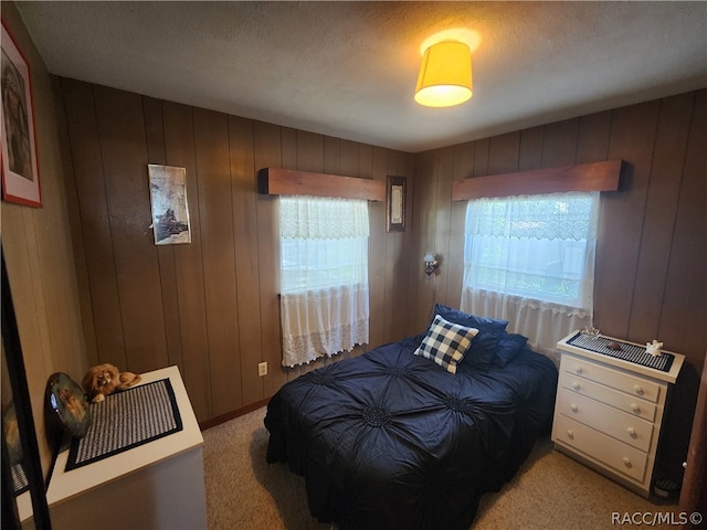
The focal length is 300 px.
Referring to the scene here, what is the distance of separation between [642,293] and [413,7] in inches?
85.4

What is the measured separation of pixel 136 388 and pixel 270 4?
190cm

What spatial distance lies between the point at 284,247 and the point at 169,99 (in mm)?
1224

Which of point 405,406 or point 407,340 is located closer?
point 405,406

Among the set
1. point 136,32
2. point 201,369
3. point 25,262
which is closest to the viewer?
point 25,262

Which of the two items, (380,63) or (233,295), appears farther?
(233,295)

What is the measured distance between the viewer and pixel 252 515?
162 centimetres

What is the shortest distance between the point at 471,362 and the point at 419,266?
4.37ft

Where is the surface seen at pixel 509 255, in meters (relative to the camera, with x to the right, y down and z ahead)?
(1.30, -0.08, 2.50)

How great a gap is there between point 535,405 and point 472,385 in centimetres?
50

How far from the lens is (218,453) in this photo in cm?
205

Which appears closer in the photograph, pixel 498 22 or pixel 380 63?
pixel 498 22

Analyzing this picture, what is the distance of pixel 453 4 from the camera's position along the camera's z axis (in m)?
1.08

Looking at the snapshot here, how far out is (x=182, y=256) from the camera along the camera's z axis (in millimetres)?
2047

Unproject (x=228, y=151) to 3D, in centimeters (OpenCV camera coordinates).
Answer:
(-90, -81, 215)

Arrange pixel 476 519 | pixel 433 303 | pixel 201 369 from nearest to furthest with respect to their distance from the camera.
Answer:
pixel 476 519, pixel 201 369, pixel 433 303

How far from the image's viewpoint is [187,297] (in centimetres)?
209

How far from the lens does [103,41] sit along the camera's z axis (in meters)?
1.31

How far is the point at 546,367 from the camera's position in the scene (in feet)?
7.32

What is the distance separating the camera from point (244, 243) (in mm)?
2289

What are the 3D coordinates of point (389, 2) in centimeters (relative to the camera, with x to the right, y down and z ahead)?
(13, -93, 107)

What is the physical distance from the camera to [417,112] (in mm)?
2094

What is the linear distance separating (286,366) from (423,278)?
1.67 metres
